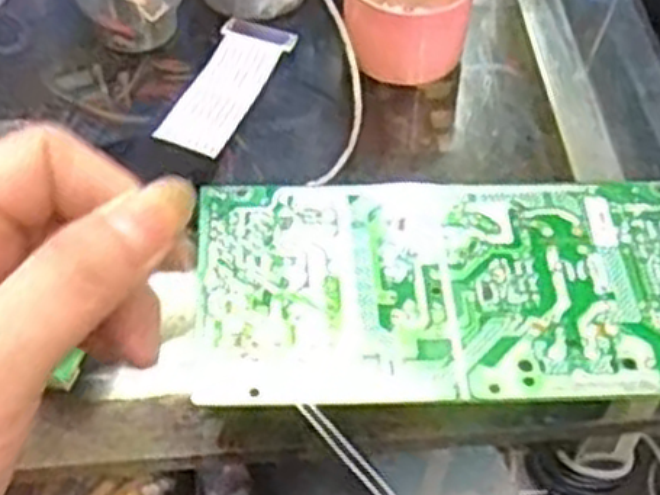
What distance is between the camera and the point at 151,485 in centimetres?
49.9

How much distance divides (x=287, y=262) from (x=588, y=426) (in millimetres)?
137

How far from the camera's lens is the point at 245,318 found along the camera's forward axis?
40.3 centimetres

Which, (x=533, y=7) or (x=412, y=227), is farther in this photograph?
(x=533, y=7)

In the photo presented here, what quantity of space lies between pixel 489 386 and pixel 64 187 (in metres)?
0.191

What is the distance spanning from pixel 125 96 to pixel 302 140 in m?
0.108

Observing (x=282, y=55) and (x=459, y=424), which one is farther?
(x=282, y=55)

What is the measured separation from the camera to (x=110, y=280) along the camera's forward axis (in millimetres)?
244

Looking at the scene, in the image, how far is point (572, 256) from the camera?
1.400 ft

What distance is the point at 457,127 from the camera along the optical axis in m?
0.613

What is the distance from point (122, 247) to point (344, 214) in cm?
20.4

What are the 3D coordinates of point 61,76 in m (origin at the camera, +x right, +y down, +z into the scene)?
(-0.150, -0.095, 0.570)

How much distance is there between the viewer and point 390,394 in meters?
0.382

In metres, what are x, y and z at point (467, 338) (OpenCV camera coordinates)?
(0.054, 0.036, 0.401)

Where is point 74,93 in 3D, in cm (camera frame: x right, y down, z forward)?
(-14.4, -8.7, 57.8)

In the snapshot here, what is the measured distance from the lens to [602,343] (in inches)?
15.82

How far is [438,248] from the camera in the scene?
0.433 m

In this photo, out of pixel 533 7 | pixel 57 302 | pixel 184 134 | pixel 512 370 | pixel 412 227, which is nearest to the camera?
pixel 57 302

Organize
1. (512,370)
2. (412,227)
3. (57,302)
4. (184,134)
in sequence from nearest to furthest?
(57,302)
(512,370)
(412,227)
(184,134)

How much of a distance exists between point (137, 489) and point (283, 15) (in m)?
0.261

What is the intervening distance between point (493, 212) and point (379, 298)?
71 mm

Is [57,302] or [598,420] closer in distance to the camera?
[57,302]

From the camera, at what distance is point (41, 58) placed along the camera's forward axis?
1.822 ft
